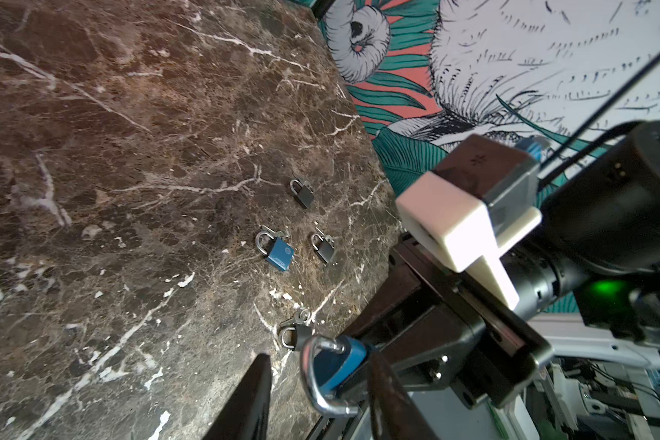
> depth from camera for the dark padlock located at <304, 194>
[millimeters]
451 mm.
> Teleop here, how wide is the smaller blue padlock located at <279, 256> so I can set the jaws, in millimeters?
43 mm.
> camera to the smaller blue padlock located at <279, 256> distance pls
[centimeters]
37.7 cm.
